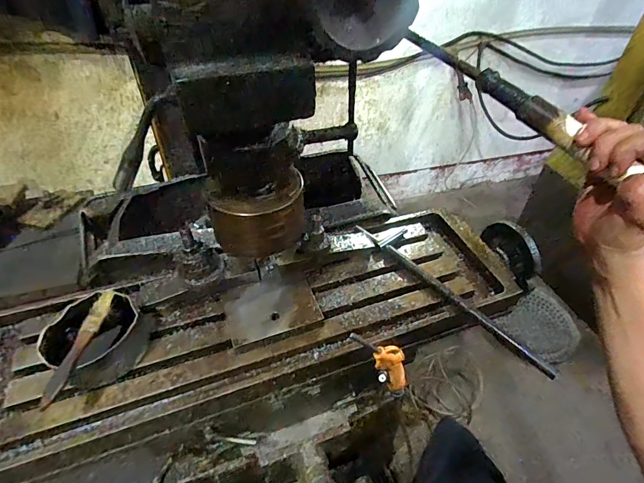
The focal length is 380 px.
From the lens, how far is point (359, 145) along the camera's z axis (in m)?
1.878

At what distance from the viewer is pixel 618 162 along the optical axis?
0.886ft

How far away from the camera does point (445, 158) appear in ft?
7.049

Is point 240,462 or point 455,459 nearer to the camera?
point 455,459

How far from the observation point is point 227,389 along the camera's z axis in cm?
50.4

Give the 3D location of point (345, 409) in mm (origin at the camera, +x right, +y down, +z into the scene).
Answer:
(41, 284, 640)

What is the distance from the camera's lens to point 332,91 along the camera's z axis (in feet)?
5.401

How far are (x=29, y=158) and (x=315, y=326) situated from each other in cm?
151.8

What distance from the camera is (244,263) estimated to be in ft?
1.939

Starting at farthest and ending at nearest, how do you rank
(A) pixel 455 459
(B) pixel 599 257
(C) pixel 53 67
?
(C) pixel 53 67 → (A) pixel 455 459 → (B) pixel 599 257

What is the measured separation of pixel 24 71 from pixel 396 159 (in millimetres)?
1543

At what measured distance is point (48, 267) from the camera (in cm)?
140.4

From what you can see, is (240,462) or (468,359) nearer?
(240,462)

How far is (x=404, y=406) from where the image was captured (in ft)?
4.325

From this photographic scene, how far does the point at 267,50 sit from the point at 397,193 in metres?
1.906

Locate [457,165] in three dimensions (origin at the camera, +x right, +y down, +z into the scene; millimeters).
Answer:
(808, -451, 2203)

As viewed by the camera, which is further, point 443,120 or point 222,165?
point 443,120

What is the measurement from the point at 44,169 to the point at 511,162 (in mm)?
2376

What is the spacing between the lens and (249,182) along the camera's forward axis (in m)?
0.459

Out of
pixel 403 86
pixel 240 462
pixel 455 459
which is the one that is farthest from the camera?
pixel 403 86

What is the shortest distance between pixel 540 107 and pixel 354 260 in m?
0.383

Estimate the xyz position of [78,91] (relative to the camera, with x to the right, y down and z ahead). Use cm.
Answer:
(-86.9, -54.1, 143.8)

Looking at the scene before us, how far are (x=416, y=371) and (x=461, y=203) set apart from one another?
1251 millimetres
